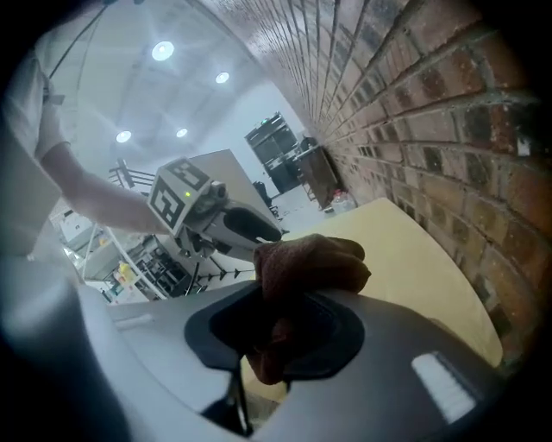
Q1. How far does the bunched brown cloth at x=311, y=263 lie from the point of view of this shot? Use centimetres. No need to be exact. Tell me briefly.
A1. Roughly 8 cm.

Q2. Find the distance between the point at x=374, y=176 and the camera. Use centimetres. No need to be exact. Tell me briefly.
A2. Around 49 cm.

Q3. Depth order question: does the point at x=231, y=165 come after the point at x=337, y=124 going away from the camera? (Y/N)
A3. Y

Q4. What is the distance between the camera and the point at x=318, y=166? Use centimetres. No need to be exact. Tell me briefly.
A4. Its depth is about 173 cm.

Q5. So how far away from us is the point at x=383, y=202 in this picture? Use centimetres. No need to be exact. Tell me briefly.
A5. Estimated at 43 cm.

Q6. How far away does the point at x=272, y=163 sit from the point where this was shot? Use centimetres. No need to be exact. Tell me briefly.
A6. About 519 cm.

